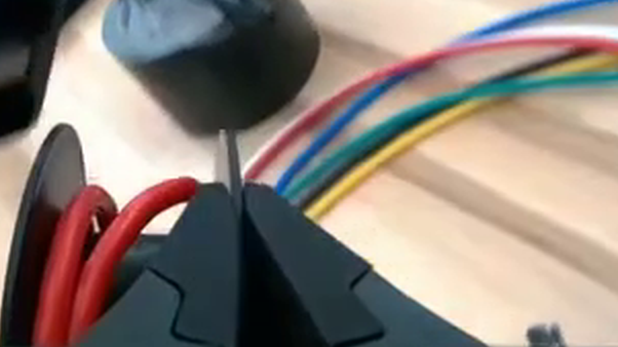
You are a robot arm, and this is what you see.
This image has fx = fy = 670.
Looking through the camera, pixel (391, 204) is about 31.4 cm away.
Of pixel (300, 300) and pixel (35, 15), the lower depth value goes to pixel (300, 300).
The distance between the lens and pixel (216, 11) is 32.0 cm.
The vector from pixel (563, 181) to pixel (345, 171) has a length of 9.3 cm.
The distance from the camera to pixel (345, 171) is 33.2 cm.
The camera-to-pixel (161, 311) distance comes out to 6.5 cm.
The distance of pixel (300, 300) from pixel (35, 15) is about 8.6 cm.
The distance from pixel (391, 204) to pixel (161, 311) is 25.4 cm.
